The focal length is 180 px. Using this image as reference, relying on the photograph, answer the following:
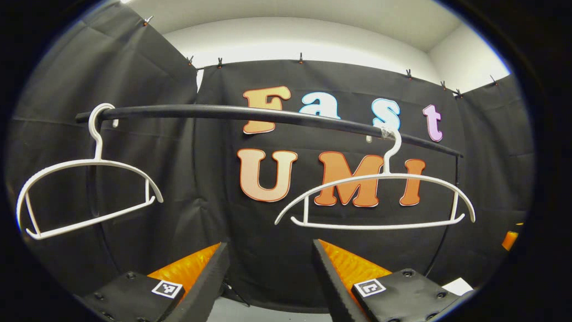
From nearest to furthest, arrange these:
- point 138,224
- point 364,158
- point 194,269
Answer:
point 194,269, point 138,224, point 364,158

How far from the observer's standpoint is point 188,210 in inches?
30.99

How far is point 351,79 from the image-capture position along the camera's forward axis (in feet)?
3.13

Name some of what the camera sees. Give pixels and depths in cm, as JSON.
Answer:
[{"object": "rail", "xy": [271, 114], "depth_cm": 21.2}]

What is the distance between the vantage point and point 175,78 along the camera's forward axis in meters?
0.79

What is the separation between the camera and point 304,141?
875mm

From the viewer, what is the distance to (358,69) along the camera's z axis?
37.75 inches

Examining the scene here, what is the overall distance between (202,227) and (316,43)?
5.381ft

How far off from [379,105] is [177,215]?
1304mm

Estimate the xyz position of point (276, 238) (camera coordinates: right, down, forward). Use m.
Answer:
(-0.043, 0.475, 0.872)

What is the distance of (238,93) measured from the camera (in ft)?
3.32

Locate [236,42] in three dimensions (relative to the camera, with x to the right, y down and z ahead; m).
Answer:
(-0.387, -1.149, 1.129)

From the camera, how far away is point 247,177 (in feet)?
2.94

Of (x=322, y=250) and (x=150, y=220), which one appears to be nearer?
(x=322, y=250)

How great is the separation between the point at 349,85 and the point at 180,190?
1168 mm

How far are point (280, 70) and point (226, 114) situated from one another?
39.91 inches

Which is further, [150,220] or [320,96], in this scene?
[320,96]

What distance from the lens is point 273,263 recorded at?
876 mm
